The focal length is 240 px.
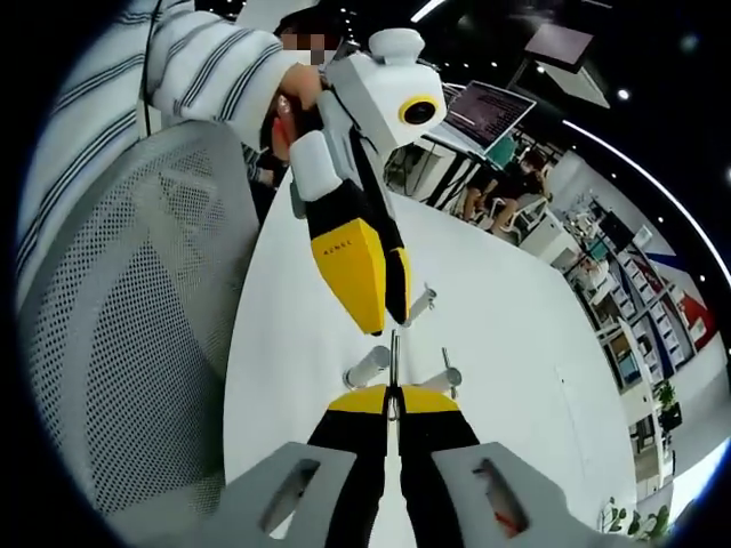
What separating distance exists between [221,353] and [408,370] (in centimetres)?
20.5

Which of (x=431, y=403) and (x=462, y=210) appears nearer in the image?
(x=431, y=403)

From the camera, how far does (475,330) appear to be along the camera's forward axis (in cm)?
36.0

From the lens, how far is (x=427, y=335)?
30.8 centimetres

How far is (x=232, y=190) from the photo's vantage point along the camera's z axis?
22.0 centimetres

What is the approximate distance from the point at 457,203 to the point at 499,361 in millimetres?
2111

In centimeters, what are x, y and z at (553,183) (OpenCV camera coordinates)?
(398.0, -221.2, 424.8)

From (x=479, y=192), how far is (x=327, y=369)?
2258mm

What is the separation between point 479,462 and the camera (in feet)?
0.153

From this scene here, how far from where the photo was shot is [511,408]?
28.2 centimetres

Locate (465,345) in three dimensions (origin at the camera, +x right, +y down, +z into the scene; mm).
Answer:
(122, 96, 326)

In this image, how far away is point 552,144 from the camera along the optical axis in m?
4.028

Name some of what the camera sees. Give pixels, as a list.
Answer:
- cotter pin (394, 357)

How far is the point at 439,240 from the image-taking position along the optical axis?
0.496 m

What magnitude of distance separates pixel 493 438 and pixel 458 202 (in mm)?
2258

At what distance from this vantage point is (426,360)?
28.0cm

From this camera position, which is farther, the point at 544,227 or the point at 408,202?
the point at 544,227

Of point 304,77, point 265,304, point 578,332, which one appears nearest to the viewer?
point 304,77
